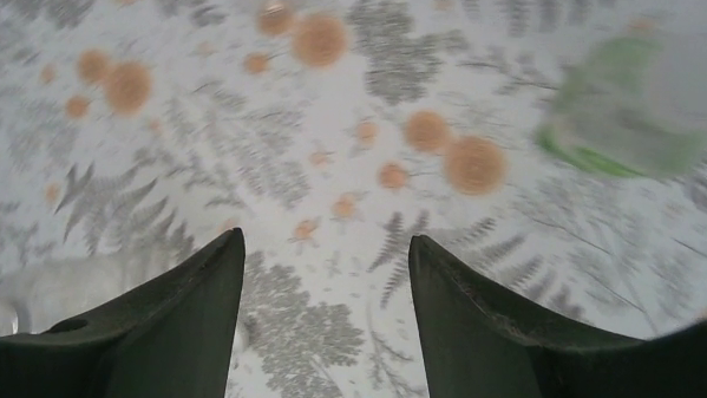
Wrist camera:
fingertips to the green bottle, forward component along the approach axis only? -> 0.094 m
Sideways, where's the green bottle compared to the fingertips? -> Right 0.150 m
